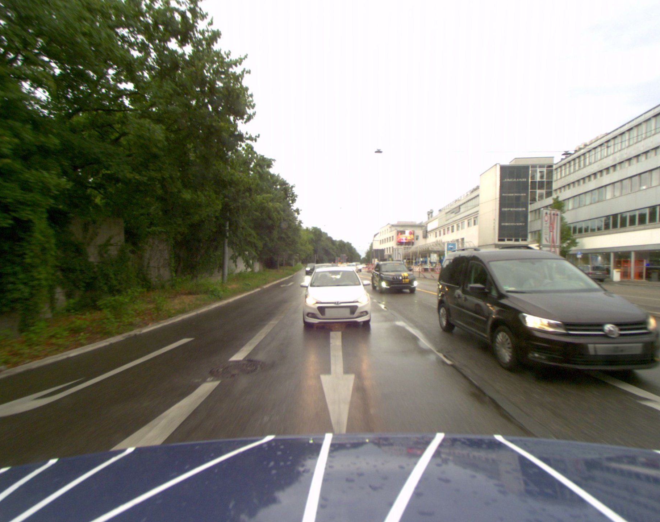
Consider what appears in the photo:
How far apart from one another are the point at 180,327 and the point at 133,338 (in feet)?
5.31

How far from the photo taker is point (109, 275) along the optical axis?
11011 millimetres

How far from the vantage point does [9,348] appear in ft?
20.7

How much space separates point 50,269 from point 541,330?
379 inches

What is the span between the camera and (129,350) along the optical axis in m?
7.32

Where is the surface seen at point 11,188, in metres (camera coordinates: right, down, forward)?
(-6.17, -1.39, 6.44)

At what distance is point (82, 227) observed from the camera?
10969mm

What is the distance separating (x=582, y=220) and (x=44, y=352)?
54333 millimetres

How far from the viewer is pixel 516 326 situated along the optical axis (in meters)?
4.29

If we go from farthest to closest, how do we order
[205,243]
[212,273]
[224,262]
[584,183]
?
[584,183] → [224,262] → [212,273] → [205,243]

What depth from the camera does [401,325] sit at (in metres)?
8.56

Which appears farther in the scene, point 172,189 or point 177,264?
point 177,264

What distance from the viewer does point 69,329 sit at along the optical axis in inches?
295

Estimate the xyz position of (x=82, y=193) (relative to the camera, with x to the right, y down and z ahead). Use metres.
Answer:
(-7.45, -2.02, 9.98)

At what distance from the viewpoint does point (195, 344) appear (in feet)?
24.5

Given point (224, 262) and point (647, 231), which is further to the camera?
point (647, 231)

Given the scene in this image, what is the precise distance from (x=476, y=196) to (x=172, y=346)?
71081 mm

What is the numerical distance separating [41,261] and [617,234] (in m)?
47.0

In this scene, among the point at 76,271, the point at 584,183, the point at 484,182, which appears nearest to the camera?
the point at 76,271

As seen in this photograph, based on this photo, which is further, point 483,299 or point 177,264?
point 177,264

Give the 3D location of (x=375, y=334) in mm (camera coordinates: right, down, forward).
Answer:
(1080, 1745, 7755)

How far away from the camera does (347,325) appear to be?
26.1 feet

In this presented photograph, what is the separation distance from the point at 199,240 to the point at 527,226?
56.1 metres
